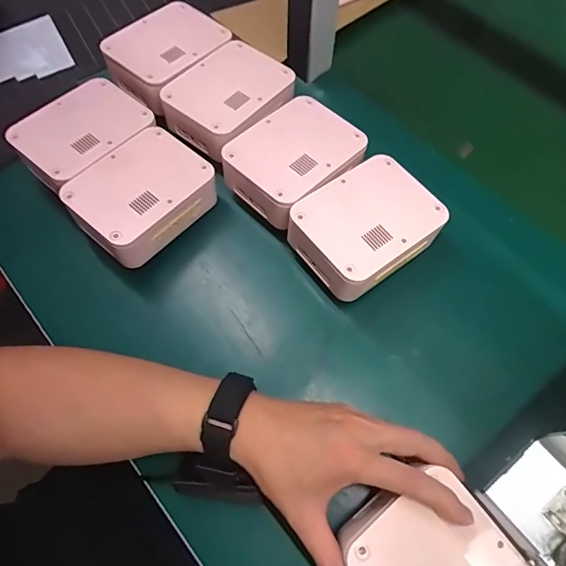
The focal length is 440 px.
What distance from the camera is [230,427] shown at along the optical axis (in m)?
0.323

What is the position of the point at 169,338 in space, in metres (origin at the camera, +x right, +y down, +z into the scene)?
(-0.112, 0.055, 0.437)

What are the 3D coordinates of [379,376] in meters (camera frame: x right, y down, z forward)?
(0.089, 0.086, 0.404)

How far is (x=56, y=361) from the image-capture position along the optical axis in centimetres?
35.8

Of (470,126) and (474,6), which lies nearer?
(470,126)

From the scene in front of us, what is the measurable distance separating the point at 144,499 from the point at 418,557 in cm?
30.2

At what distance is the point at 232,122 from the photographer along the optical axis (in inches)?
17.71

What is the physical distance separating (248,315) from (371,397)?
0.450 ft

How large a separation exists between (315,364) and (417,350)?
0.095 m

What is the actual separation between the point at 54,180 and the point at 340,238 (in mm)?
283

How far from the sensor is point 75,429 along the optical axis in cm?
33.6

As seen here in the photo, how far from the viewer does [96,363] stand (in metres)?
0.363

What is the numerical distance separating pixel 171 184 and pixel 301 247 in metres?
0.141

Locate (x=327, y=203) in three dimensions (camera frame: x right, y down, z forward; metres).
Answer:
(0.042, -0.075, 0.414)

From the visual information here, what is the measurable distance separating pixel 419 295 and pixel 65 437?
33.5cm

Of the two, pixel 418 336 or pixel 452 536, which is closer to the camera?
pixel 452 536

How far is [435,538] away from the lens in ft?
0.985

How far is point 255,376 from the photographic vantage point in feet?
1.361

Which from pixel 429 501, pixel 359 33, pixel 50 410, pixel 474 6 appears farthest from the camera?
pixel 474 6

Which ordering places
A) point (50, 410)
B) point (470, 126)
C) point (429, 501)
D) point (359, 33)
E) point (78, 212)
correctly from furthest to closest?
point (359, 33) → point (470, 126) → point (78, 212) → point (50, 410) → point (429, 501)

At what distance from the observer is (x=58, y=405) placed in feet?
1.090

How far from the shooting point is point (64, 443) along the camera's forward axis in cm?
34.1

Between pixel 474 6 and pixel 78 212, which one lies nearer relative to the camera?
pixel 78 212
